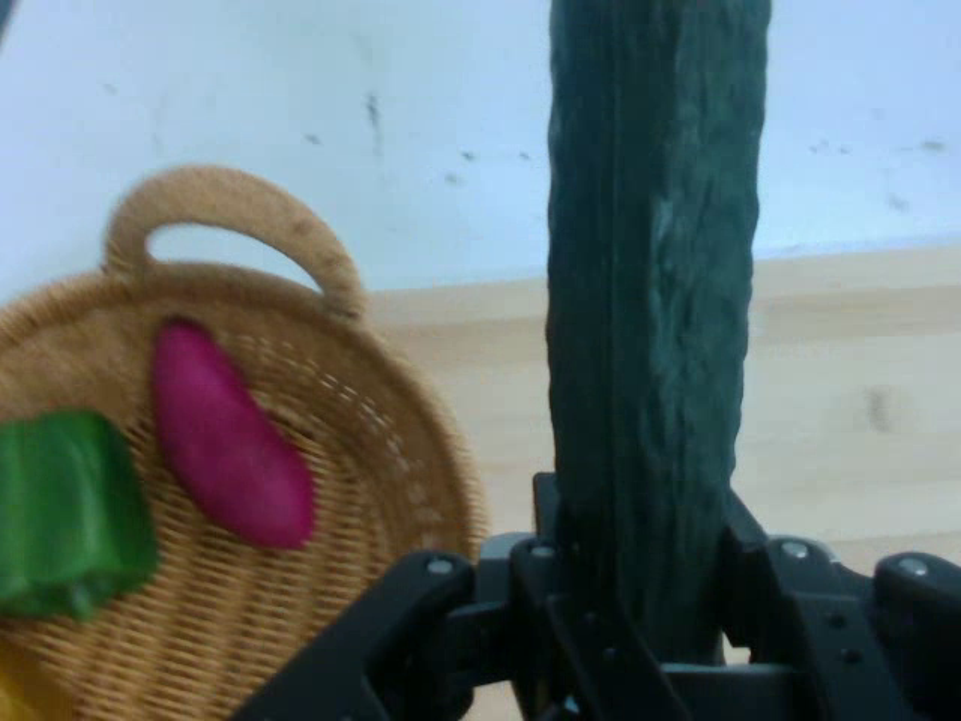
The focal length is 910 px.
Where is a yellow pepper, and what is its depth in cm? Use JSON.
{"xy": [32, 697], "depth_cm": 36.2}
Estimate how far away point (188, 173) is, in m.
0.337
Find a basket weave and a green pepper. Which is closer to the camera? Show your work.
Basket weave: at (177, 649), depth ≈ 40.1 cm
Green pepper: at (78, 539), depth ≈ 34.8 cm
Depths: 34.8 < 40.1
Closer to the camera: green pepper
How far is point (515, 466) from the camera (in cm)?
42.6
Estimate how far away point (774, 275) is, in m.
0.454
